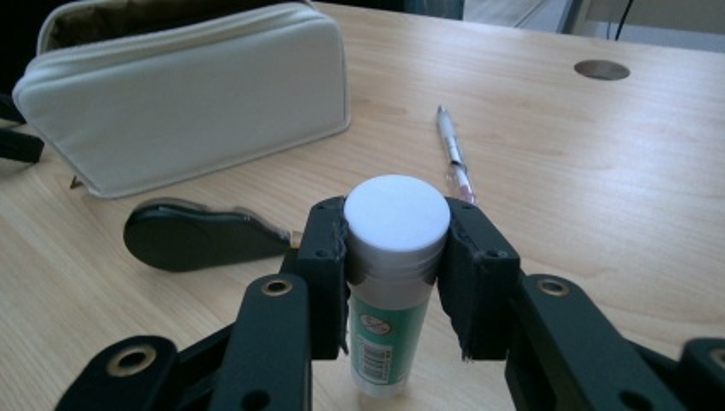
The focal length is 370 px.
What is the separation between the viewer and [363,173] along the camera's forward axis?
0.913 feet

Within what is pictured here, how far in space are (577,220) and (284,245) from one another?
18.0 centimetres

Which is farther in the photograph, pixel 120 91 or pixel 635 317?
pixel 120 91

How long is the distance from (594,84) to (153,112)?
0.377 meters

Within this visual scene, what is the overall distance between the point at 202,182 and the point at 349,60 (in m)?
0.236

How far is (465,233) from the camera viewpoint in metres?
0.085

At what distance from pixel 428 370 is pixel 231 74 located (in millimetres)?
212

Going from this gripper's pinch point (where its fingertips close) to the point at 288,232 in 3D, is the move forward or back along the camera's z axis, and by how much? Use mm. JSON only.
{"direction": "forward", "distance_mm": 113}

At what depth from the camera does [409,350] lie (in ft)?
0.410

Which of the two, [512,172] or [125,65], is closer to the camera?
[125,65]

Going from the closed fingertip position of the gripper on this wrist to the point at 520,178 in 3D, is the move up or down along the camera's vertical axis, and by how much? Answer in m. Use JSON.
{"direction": "up", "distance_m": 0.025}

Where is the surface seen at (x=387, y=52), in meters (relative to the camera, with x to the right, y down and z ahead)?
(0.031, -0.183, 0.444)

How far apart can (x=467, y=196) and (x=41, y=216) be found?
1.014 feet

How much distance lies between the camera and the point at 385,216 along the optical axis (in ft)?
0.300

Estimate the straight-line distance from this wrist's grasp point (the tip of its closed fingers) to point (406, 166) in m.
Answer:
0.174

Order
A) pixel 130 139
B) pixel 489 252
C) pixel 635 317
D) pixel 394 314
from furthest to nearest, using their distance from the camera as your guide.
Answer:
pixel 130 139 > pixel 635 317 > pixel 394 314 > pixel 489 252

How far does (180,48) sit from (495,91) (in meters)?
0.272

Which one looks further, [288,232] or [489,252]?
[288,232]

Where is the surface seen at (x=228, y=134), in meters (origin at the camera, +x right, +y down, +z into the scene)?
(-0.099, -0.052, 0.275)

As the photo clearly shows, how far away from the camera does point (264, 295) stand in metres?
0.068

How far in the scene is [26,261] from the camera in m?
0.241

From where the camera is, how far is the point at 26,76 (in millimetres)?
206

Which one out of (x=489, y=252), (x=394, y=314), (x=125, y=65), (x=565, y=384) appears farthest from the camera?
(x=125, y=65)

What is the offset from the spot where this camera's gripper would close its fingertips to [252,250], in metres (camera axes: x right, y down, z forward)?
(-0.073, 0.020, 0.107)

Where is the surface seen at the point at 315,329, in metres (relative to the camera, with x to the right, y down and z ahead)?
(-0.010, 0.026, 0.079)

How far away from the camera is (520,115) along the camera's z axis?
0.320 m

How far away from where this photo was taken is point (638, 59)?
0.382 meters
